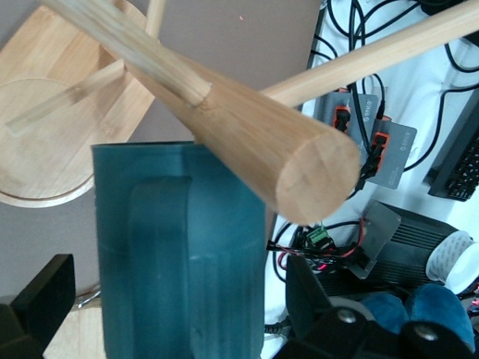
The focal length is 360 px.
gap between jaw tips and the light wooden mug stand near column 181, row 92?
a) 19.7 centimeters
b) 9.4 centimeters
b
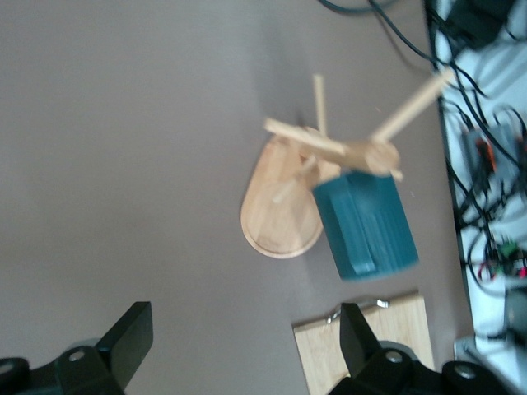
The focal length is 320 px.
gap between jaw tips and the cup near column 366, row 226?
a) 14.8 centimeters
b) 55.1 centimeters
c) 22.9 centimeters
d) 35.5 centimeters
a
